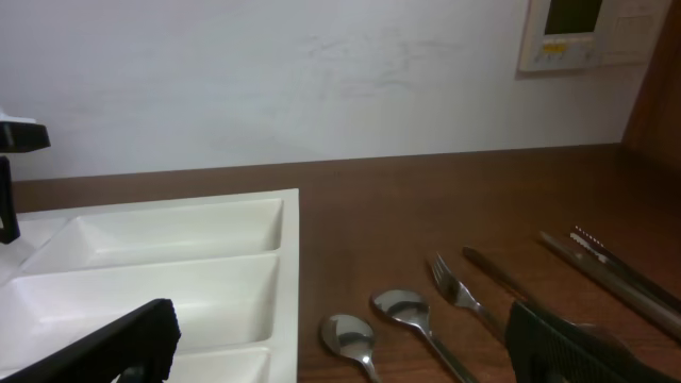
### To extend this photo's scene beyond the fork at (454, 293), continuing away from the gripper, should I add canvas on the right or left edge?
right

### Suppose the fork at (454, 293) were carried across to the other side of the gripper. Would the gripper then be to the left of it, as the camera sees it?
no

